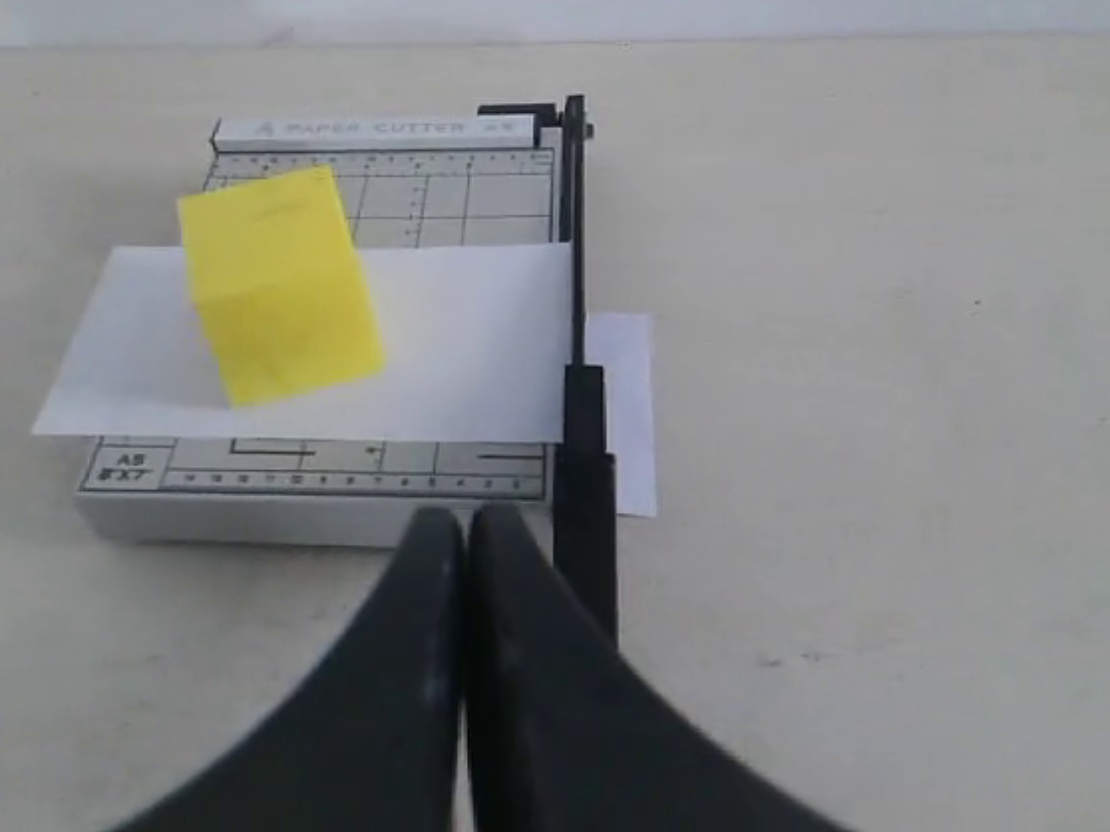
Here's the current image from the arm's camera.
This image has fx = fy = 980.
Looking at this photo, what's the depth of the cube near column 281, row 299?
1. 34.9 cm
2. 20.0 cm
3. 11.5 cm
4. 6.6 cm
1
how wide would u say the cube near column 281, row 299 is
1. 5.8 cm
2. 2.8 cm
1
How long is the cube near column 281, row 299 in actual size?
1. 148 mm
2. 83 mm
2
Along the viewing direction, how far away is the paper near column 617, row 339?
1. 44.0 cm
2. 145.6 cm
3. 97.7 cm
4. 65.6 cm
1
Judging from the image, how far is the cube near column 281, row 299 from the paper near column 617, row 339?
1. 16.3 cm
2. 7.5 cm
1
